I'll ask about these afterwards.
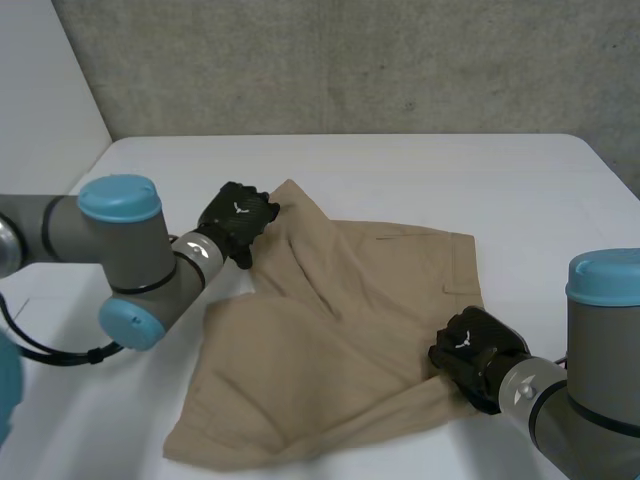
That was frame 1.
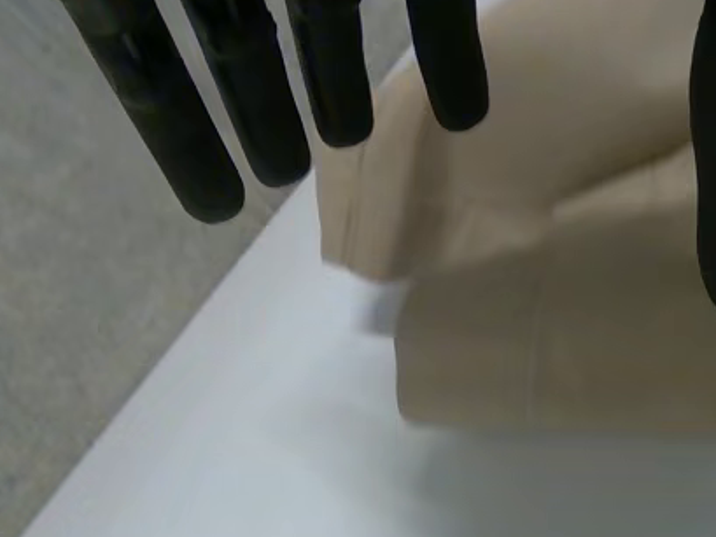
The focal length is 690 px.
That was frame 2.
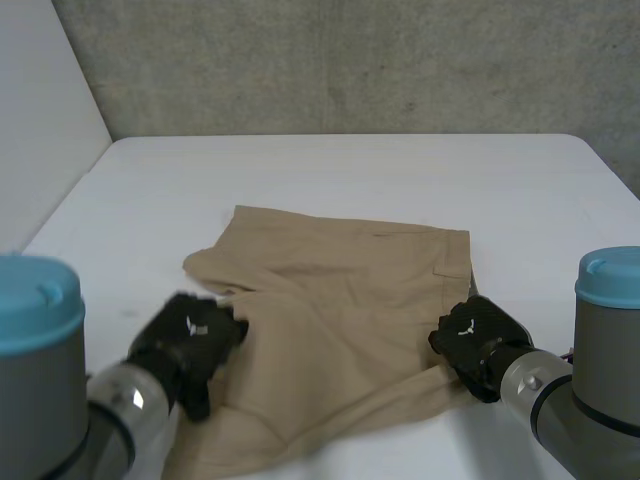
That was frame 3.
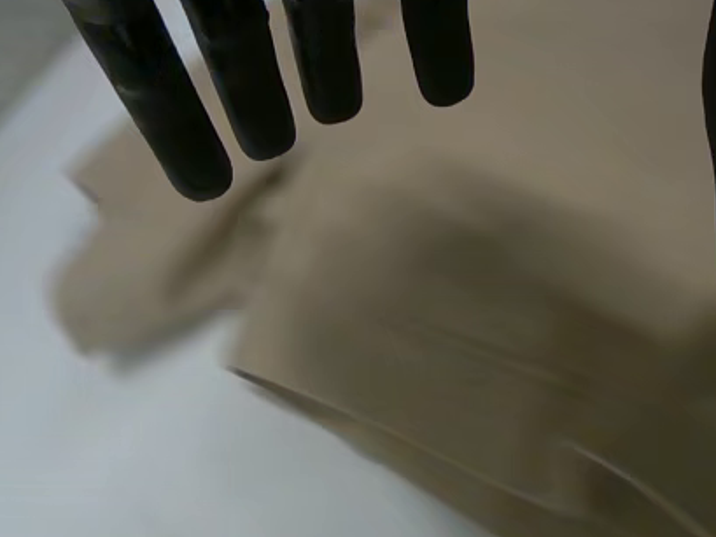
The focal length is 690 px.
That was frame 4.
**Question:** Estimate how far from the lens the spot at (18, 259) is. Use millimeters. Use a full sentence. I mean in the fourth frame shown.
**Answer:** The spot at (18, 259) lies at roughly 566 mm from the camera.

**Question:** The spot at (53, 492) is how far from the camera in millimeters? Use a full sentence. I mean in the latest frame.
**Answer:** In camera coordinates, the spot at (53, 492) has a depth of 411 mm.

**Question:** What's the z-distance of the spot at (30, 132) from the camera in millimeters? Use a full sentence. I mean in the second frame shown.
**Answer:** The distance from the camera to the spot at (30, 132) is 522 mm.

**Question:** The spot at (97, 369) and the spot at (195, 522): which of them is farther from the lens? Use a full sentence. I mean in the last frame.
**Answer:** Comparing the spot at (195, 522) and the spot at (97, 369), the more distant object is the spot at (97, 369).

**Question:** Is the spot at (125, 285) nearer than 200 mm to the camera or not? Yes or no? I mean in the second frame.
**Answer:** no

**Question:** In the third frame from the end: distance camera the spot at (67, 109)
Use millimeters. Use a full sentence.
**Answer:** The camera is separated from the spot at (67, 109) by 533 mm.

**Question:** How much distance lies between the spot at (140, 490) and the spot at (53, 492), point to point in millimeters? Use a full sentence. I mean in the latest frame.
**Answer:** Going straight from the spot at (140, 490) to the spot at (53, 492) covers 63 mm.

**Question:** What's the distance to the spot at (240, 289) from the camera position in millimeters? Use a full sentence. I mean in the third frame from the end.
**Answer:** Along the camera's viewing axis, the spot at (240, 289) is 529 mm out.

